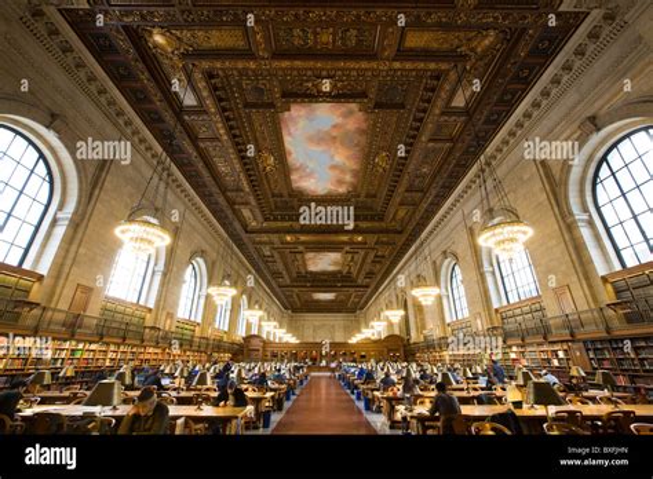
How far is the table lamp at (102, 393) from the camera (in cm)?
263.0
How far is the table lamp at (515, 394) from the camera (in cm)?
384.1
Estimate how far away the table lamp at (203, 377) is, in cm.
499.6
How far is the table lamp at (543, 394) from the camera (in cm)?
274.2
